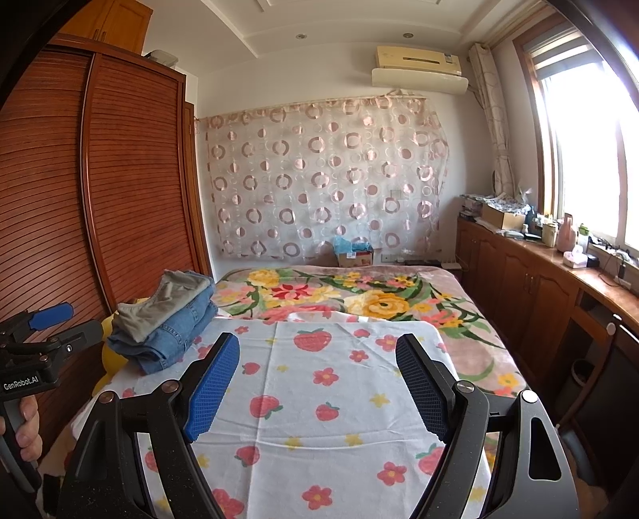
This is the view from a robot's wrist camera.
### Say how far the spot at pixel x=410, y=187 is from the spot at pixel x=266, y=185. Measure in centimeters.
Just about 127.4 centimeters.

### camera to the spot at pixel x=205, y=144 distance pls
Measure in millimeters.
Maybe 2026 millimeters.

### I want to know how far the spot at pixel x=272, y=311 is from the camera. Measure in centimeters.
111.7 centimeters.

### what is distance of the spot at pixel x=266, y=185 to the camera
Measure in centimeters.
The spot at pixel x=266, y=185 sits about 210.8 centimeters away.

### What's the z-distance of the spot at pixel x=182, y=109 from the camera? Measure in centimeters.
Approximately 109.1 centimeters.

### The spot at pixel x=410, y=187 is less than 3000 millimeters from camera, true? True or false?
True

